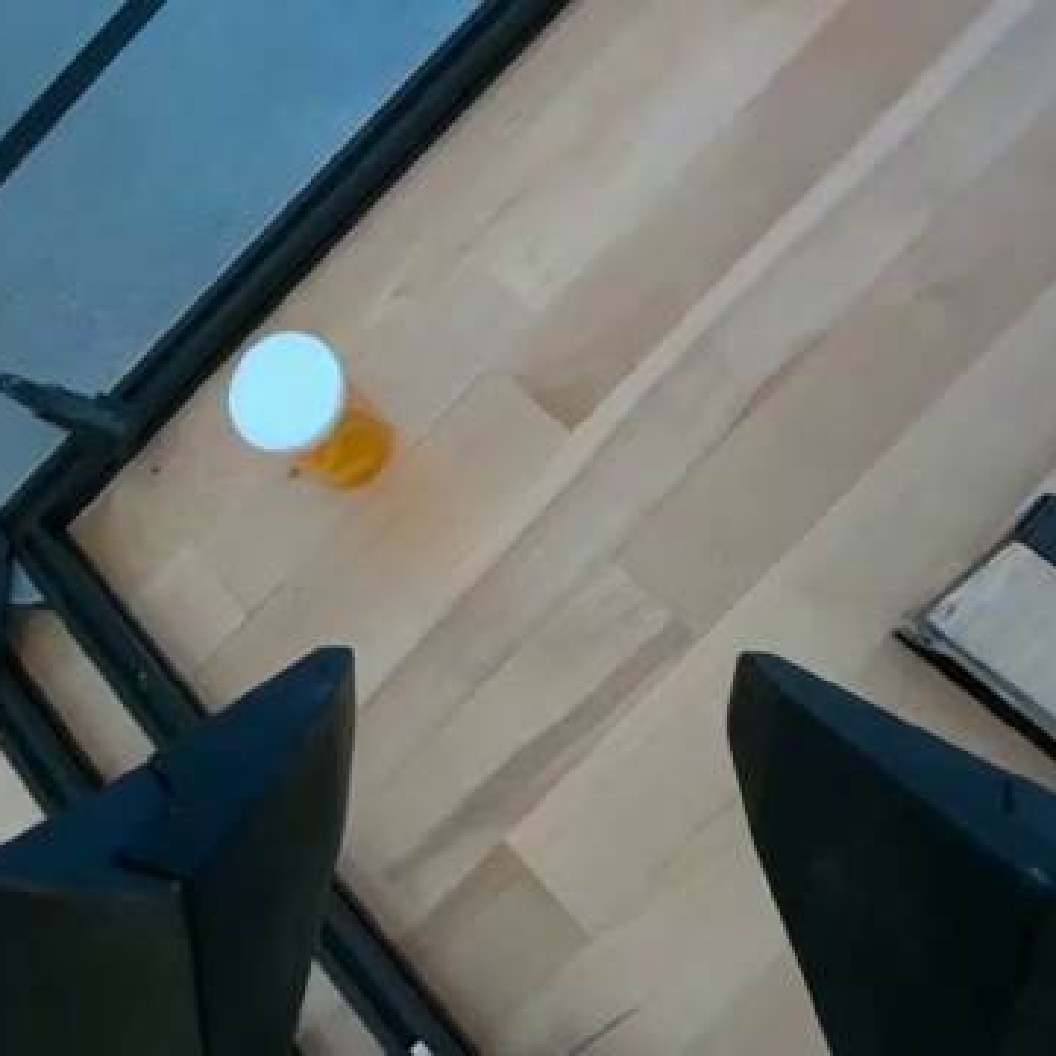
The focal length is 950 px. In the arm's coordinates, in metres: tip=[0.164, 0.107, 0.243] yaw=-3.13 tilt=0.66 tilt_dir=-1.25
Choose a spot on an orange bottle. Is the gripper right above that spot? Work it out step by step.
Orange bottle: pixel (306, 415)
Spot straight below the gripper: (654, 775)
Offset right in the picture ~ -0.113 m
Offset up in the picture ~ 0.126 m
Picture right, in the arm's axes = (cos(yaw), sin(yaw)) = (cos(-3.13), sin(-3.13)) = (-1.000, -0.012)
Picture up, in the arm's axes = (-sin(yaw), cos(yaw)) = (0.012, -1.000)
Move = offset right * picture right + offset up * picture up = -0.113 * (-1.000, -0.012) + 0.126 * (0.012, -1.000) = (0.115, -0.125) m
Target = tip + move = (0.164, 0.107) + (0.115, -0.125) = (0.279, -0.018) m
Length of the move = sqrt(0.115**2 + (-0.125)**2) = 0.170 m
Lined up (within 0.02 m)? 0.170 >= 0.02, so no
